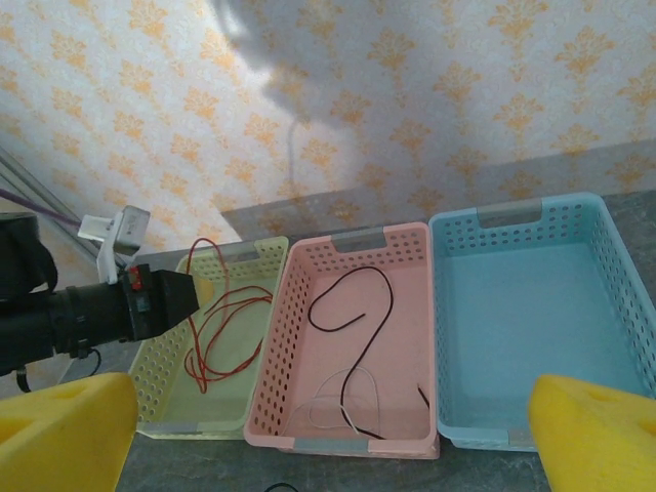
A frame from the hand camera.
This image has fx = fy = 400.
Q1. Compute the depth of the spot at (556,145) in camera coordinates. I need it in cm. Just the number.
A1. 55.0

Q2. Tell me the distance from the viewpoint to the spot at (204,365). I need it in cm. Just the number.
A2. 61.2

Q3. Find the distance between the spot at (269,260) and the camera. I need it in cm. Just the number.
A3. 66.9

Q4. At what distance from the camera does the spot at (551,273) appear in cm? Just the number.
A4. 52.7

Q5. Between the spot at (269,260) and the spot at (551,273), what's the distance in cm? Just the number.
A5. 42.1

